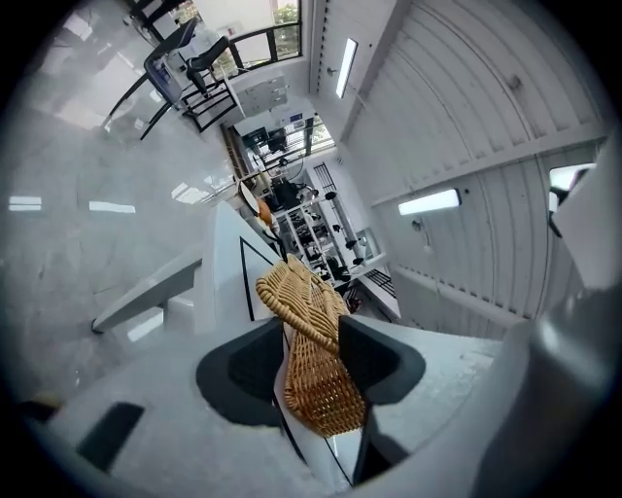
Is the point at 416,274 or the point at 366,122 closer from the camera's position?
the point at 366,122

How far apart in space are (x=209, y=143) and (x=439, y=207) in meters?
3.896

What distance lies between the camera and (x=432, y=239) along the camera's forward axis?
2.251 meters

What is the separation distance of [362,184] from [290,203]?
1.995m

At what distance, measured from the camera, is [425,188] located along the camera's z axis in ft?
6.262

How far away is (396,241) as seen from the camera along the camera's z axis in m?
3.549

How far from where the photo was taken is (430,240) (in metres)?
2.328

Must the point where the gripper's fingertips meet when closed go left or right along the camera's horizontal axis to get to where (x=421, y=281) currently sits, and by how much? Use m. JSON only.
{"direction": "right", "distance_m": 2.473}

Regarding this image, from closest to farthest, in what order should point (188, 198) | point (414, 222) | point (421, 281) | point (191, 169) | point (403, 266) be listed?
point (188, 198)
point (191, 169)
point (414, 222)
point (421, 281)
point (403, 266)

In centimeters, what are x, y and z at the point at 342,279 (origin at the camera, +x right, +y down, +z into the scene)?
(70.0, 76.7, 321.0)

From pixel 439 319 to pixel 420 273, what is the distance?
1.253 meters

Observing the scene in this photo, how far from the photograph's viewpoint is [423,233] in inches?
86.55

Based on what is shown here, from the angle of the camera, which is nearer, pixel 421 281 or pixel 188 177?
pixel 188 177

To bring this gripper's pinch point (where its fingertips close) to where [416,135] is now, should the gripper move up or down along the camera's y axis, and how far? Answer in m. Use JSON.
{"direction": "up", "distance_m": 1.668}

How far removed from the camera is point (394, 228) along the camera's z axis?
3.400 metres

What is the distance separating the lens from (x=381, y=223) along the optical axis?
147.98 inches

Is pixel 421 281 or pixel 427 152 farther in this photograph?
pixel 421 281

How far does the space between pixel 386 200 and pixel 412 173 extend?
91.7 cm

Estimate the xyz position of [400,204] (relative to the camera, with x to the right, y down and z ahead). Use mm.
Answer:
(1532, -702, 2238)

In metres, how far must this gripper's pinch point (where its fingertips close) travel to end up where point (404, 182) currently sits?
3.070

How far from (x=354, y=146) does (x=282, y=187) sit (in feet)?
7.124

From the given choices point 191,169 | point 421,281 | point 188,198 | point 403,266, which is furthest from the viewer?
point 403,266

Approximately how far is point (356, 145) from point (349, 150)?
1.178ft

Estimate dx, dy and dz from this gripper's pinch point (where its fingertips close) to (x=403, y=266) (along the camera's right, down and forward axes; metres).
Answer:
(2.512, 0.504, 3.488)

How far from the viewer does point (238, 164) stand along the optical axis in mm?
3049

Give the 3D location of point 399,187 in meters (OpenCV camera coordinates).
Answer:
(1.739, -1.151, 2.518)

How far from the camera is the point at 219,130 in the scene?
276.6cm
